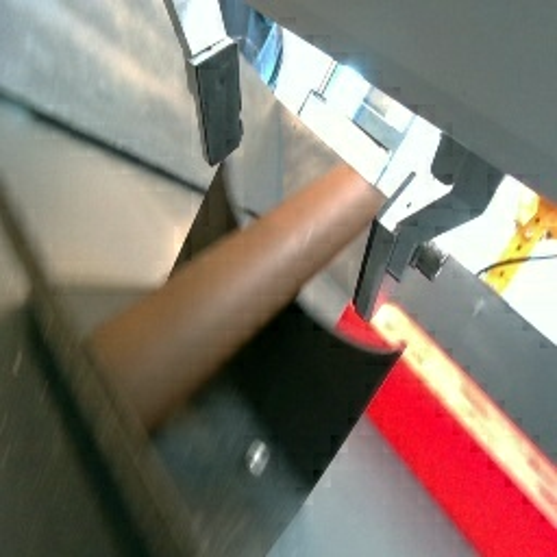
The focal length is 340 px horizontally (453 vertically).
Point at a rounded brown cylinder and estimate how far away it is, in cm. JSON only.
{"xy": [166, 347], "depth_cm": 11.2}
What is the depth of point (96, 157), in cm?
29.4
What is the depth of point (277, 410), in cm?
16.5
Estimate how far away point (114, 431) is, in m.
0.08
